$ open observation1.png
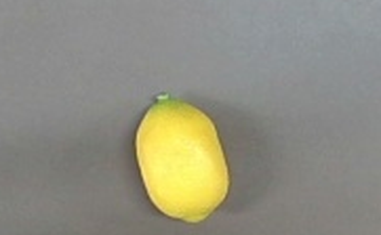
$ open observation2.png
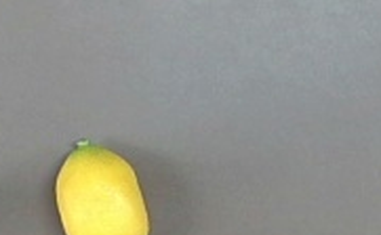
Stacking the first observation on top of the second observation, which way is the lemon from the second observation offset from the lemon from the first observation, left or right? left
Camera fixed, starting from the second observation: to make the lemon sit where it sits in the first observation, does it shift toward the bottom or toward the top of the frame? toward the top
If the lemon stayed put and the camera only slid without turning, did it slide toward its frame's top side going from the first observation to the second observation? yes
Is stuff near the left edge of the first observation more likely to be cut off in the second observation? yes
